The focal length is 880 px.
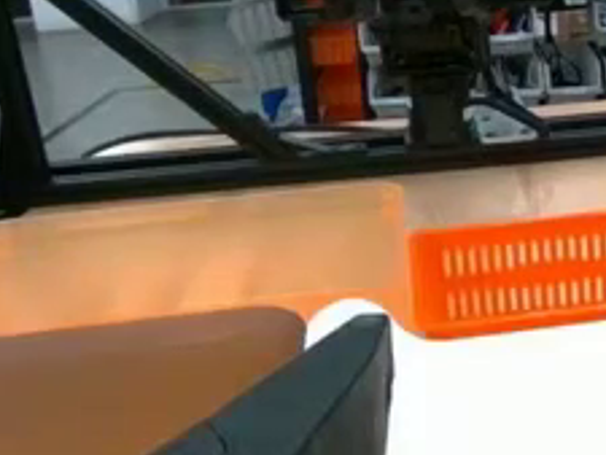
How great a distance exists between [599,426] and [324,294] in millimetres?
297

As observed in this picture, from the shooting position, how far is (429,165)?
2.433 ft

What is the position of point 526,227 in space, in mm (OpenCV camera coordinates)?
(123, 0, 465)

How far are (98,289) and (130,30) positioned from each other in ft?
0.814

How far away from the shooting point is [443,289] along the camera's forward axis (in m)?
0.475

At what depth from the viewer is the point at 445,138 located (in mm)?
738

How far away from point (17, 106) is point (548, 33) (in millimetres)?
1740

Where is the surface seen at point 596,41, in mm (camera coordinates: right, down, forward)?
(759, -482, 2150)

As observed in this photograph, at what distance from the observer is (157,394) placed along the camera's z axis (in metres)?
0.383

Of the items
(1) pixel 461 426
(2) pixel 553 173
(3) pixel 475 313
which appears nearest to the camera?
(1) pixel 461 426

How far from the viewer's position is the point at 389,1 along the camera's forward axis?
1.866 feet

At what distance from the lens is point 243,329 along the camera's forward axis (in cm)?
37.1

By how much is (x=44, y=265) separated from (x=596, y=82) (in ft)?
6.228

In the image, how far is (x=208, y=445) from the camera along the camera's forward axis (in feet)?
0.240

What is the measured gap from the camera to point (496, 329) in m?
0.430

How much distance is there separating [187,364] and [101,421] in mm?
44

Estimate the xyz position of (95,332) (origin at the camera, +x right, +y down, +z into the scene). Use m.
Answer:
(-0.080, 0.042, 0.373)

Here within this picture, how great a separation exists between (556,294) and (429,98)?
0.976 feet

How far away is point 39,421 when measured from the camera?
15.28 inches

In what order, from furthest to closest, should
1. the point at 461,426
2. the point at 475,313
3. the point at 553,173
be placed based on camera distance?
the point at 553,173 > the point at 475,313 > the point at 461,426

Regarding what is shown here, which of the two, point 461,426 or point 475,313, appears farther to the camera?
point 475,313
